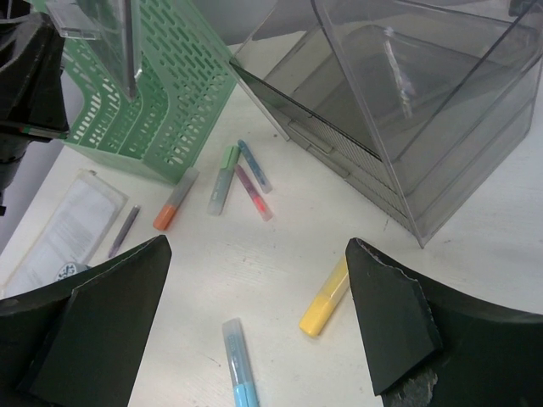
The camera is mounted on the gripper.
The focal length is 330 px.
> To tow the orange highlighter at x=161, y=224 toward the nearer side edge of the picture, do you pull it right?
no
> Sorting objects by depth in ascending order, with depth measured from the camera, which comes first, the orange highlighter at x=161, y=224 or the yellow highlighter at x=321, y=309?
the yellow highlighter
> A list sorted from nearest to farthest from the camera puts the yellow highlighter at x=321, y=309 before the orange highlighter at x=161, y=224. Is that order correct or wrong?
correct
> If the camera wanted to lean toward the orange highlighter at x=161, y=224, which way would it lean, left or right?
left
